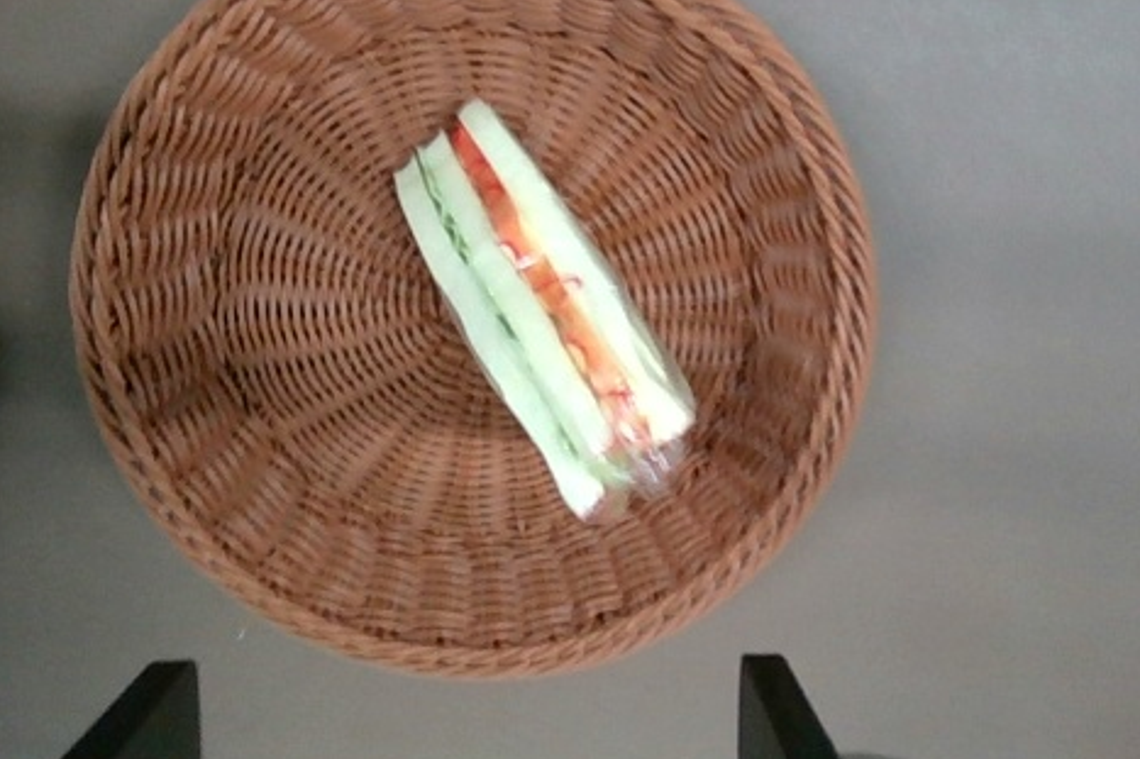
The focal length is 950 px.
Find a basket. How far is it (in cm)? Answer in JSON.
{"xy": [257, 506], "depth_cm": 38.7}
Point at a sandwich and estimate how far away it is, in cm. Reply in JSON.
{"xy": [543, 313], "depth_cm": 30.5}
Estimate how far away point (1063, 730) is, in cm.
47.2
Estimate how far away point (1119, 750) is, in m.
0.48
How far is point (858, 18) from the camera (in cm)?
38.1
